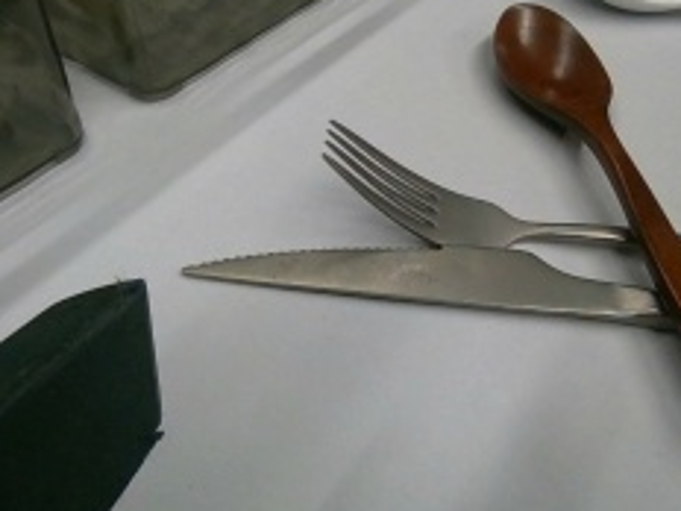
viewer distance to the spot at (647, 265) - 0.168 m
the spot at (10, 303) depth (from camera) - 0.172 m
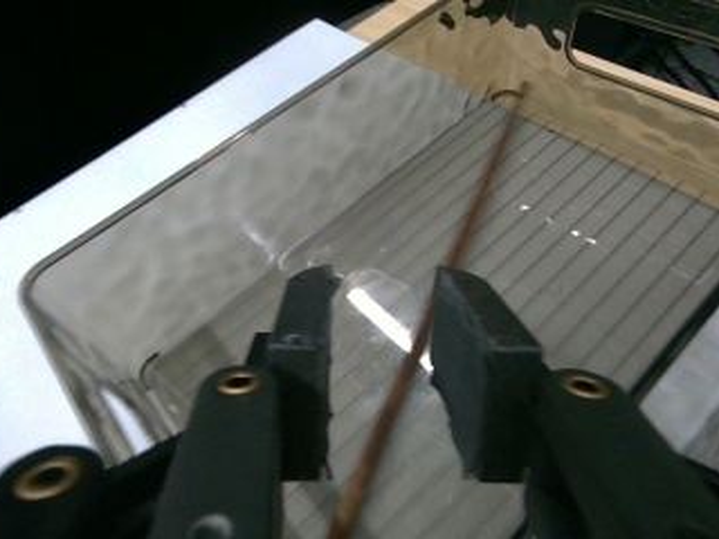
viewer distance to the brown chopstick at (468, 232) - 0.235 m
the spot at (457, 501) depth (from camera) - 0.171 m
